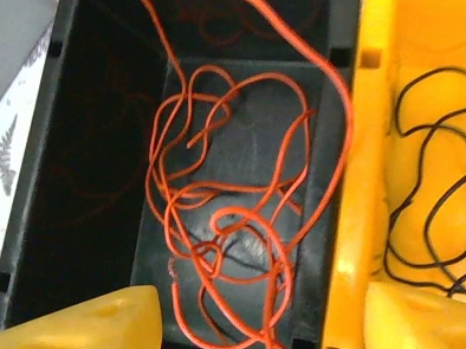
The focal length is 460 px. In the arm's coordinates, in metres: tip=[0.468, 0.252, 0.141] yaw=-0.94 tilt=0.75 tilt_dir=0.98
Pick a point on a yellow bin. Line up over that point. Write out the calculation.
Yellow bin: pixel (395, 0)
Where the gripper would land: (307, 288)
Error right in the picture ~ 0.033 m
Error up in the picture ~ 0.087 m
Picture right, in the arm's axes = (cos(yaw), sin(yaw)) = (cos(-0.94), sin(-0.94)) = (0.590, -0.808)
Picture up, in the arm's axes = (-sin(yaw), cos(yaw)) = (0.808, 0.590)
Move = error right * picture right + error up * picture up = 0.033 * (0.590, -0.808) + 0.087 * (0.808, 0.590) = (0.090, 0.025) m
New position = tip + move = (0.468, 0.252) + (0.090, 0.025) = (0.558, 0.277) m
Length of the move = sqrt(0.090**2 + 0.025**2) = 0.093 m
Already lined up (within 0.02 m)? 0.093 >= 0.02, so no
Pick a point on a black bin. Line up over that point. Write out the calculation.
Black bin: pixel (99, 142)
Where the gripper would land: (307, 288)
Error right in the picture ~ -0.096 m
Error up in the picture ~ 0.058 m
Picture right, in the arm's axes = (cos(yaw), sin(yaw)) = (cos(-0.94), sin(-0.94)) = (0.590, -0.808)
Picture up, in the arm's axes = (-sin(yaw), cos(yaw)) = (0.808, 0.590)
Move = error right * picture right + error up * picture up = -0.096 * (0.590, -0.808) + 0.058 * (0.808, 0.590) = (-0.010, 0.112) m
New position = tip + move = (0.468, 0.252) + (-0.010, 0.112) = (0.458, 0.364) m
Length of the move = sqrt((-0.010)**2 + 0.112**2) = 0.112 m
Already lined up (within 0.02 m)? 0.112 >= 0.02, so no
